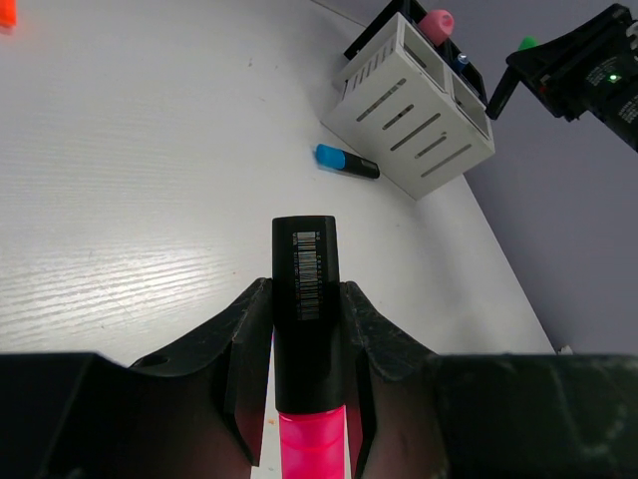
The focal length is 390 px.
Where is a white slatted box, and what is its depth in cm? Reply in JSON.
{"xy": [406, 114], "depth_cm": 46.8}
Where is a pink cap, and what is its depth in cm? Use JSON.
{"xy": [437, 24], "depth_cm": 51.4}
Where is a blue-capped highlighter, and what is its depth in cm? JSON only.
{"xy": [331, 157], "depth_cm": 45.3}
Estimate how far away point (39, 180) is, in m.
0.25
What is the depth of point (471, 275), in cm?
58.8
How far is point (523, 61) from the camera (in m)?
0.46
